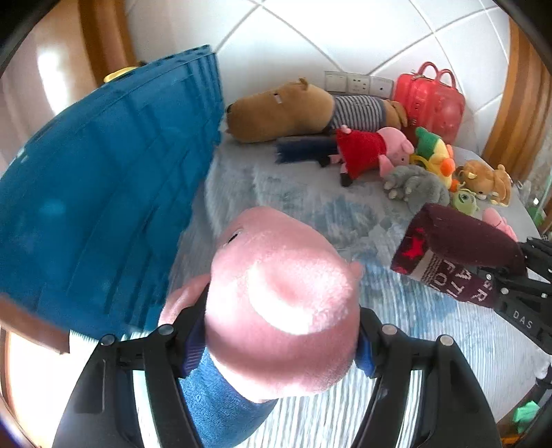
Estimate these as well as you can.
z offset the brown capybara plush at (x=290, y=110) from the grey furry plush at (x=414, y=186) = 100 mm
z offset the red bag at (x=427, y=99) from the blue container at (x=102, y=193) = 239 mm
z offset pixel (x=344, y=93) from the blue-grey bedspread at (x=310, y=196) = 158 mm
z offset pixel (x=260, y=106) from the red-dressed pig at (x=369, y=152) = 64 mm
